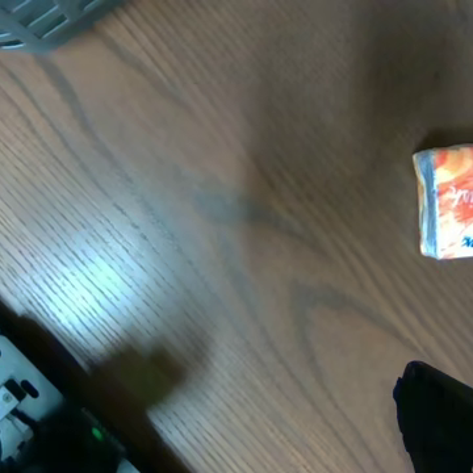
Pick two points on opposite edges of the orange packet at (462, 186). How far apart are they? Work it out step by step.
Real size ≈ 7.2 cm
Edge pixels: (458, 145), (469, 256)
Size in the image = sqrt((469 - 458)^2 + (256 - 145)^2) = 112 px
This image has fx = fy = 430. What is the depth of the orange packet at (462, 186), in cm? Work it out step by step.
Distance = focal length * real size / size in the image = 430 * 7.2 / 112 = 27.6 cm
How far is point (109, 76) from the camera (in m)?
0.308
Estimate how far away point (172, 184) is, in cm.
31.2
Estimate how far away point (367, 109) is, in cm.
30.1
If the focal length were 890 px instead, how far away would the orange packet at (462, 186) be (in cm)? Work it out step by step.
Distance = focal length * real size / size in the image = 890 * 7.2 / 112 = 57.2 cm
